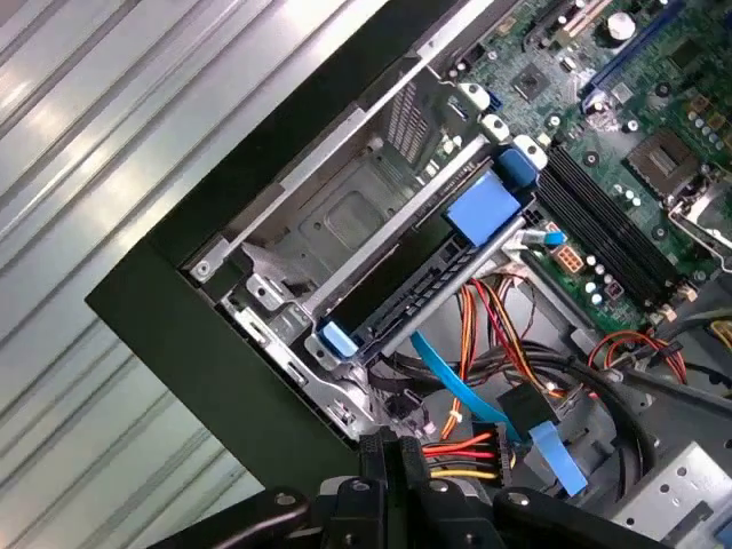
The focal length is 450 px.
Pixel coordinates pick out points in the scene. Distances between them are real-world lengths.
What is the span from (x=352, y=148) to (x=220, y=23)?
15.5 centimetres

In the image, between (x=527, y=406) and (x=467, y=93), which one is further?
(x=467, y=93)

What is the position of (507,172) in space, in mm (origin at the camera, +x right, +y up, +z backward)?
(61, 47, -194)

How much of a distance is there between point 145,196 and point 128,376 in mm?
144

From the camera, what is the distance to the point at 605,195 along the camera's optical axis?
1.081ft

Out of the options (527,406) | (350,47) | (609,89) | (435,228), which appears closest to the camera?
(527,406)

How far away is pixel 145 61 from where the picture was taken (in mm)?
351

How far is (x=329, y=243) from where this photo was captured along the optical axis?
350 millimetres

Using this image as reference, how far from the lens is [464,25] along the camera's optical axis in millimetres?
184

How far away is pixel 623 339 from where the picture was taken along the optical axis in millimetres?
317

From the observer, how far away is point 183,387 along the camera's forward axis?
0.589 ft

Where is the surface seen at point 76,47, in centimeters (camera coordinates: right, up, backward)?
(-22.7, 18.2, -34.9)

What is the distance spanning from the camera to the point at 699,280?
336mm

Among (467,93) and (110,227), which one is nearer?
(467,93)

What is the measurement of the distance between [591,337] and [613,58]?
210mm

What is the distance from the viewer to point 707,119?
1.100 ft

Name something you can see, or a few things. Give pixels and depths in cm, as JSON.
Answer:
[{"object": "light-blue ribbed latch", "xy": [480, 213], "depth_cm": 19.4}, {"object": "disk", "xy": [404, 292], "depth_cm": 19.9}]
